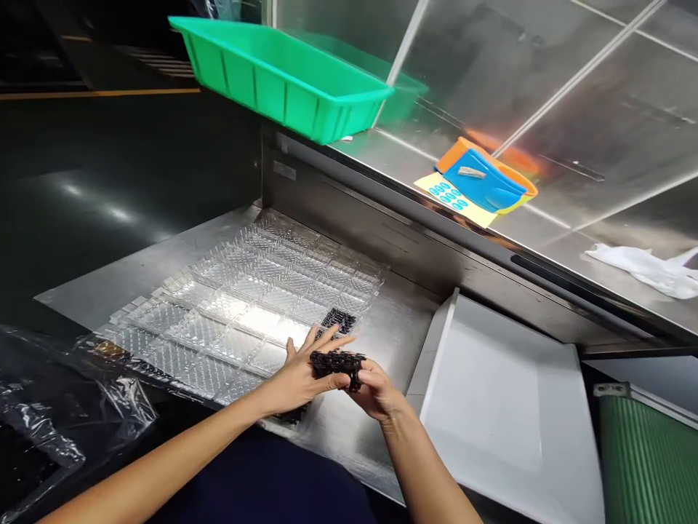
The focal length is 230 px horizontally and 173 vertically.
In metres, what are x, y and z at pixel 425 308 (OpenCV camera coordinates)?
(0.238, 0.190, 0.698)

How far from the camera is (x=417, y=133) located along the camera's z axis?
1.308ft

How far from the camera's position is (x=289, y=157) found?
1.977 feet

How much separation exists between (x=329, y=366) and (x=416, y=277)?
1.744 ft

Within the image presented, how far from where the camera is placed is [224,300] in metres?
0.561

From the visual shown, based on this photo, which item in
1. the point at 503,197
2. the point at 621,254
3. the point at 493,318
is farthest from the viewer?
the point at 493,318

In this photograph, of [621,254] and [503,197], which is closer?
[503,197]

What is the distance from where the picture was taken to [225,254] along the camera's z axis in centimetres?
62.3

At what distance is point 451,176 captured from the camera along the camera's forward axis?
1.185 ft

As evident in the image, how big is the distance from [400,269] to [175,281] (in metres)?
0.594

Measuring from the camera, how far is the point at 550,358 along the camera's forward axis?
661mm

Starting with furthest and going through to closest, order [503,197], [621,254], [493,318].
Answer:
1. [493,318]
2. [621,254]
3. [503,197]

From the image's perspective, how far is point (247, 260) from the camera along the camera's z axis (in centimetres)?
63.2

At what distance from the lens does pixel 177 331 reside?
0.489m

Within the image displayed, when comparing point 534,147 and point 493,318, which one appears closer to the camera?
point 534,147

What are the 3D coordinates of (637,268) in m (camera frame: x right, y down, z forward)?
(0.471, 0.014, 0.359)

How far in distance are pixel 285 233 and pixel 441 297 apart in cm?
57.0

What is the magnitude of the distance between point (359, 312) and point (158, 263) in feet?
1.713

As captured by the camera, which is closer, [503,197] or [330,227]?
[503,197]

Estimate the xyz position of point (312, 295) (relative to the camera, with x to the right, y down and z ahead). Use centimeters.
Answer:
(-9.4, 11.7, 61.1)

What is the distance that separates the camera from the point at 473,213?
0.331 m

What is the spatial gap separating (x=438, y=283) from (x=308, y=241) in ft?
1.519

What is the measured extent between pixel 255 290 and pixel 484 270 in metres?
0.599
